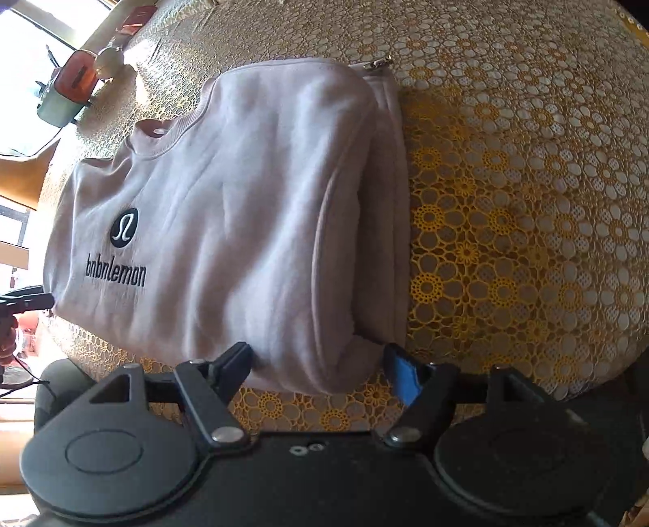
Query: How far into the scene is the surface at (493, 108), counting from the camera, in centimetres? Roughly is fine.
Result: 17
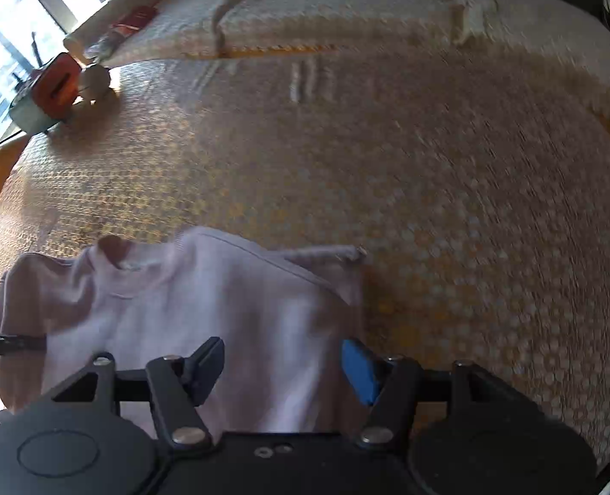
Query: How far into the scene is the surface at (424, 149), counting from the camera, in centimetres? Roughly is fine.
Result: 32
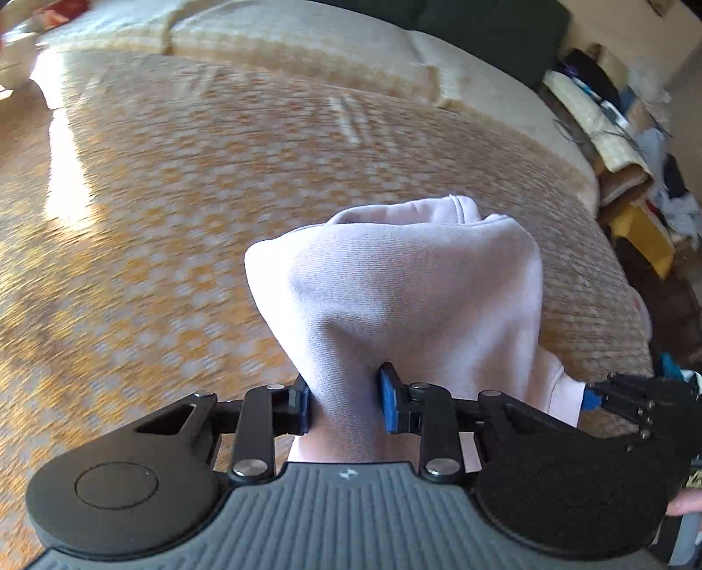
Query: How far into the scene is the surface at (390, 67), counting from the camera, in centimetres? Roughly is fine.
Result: 59
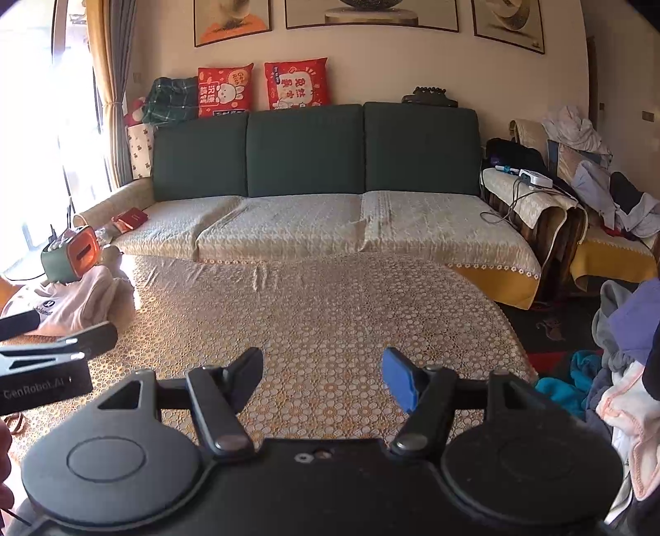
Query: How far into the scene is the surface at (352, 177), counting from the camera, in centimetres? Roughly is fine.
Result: 148
